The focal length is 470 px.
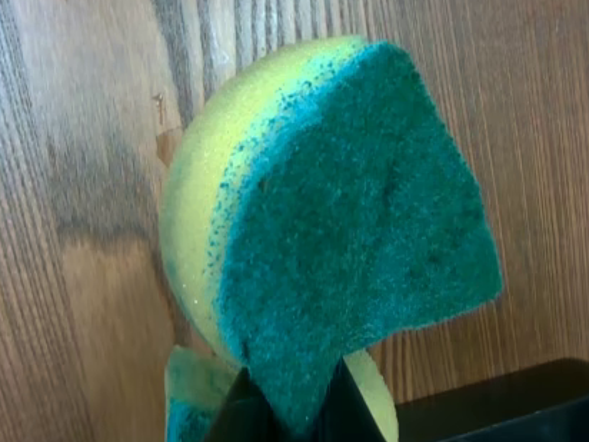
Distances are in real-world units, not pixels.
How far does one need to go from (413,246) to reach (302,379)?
0.102 feet

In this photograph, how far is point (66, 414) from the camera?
0.20 metres

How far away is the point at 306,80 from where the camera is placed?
0.07 metres

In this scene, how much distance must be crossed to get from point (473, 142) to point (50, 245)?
0.20m

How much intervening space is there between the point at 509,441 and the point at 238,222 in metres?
0.25

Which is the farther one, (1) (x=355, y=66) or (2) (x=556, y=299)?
(2) (x=556, y=299)

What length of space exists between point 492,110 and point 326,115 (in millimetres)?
186

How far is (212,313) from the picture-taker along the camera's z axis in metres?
0.07

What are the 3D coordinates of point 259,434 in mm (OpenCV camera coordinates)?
(-5, 31, 68)

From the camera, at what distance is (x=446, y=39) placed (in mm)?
219

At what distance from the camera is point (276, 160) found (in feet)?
0.23

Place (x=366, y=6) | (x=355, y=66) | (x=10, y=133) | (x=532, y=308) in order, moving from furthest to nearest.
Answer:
1. (x=532, y=308)
2. (x=366, y=6)
3. (x=10, y=133)
4. (x=355, y=66)

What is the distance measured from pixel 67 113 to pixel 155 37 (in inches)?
1.89

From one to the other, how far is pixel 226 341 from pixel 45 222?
15.4cm

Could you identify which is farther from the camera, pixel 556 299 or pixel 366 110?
pixel 556 299

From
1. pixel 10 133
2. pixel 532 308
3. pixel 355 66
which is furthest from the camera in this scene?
pixel 532 308

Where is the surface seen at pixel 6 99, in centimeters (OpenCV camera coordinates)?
(-11.7, -4.9, 18.6)

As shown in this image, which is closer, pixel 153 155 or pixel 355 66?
pixel 355 66

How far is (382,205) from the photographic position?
80 millimetres

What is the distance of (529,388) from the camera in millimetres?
224

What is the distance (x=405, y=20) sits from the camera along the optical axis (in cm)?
21.4

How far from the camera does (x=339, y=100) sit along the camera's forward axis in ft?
0.23

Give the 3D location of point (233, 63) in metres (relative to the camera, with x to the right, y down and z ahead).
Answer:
(-0.026, -0.069, 0.201)
